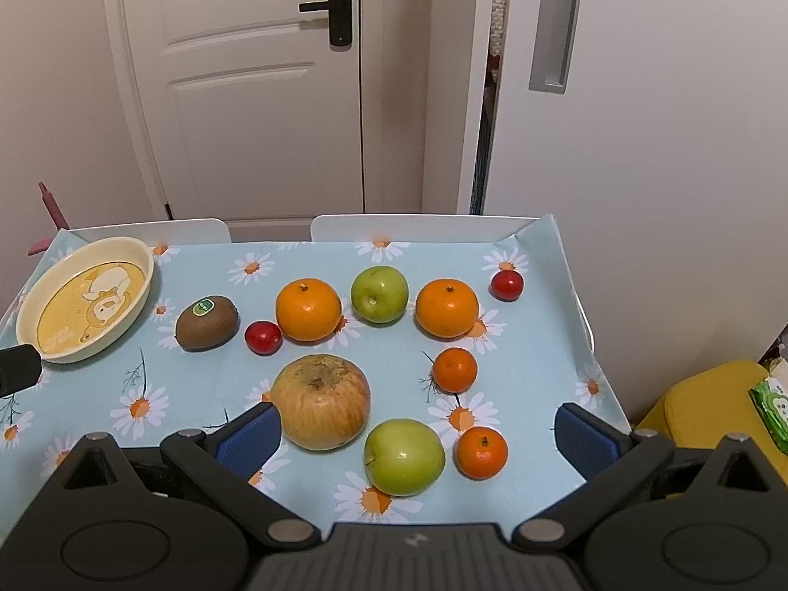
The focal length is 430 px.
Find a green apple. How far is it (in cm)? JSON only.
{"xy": [379, 293], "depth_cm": 38.7}
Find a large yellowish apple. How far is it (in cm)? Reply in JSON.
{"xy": [321, 400], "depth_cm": 27.7}
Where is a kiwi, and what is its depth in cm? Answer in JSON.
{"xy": [206, 322], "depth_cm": 36.2}
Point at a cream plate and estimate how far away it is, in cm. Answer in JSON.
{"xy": [86, 299], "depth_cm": 41.2}
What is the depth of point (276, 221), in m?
1.499
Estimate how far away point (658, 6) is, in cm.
34.8
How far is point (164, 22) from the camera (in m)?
0.930
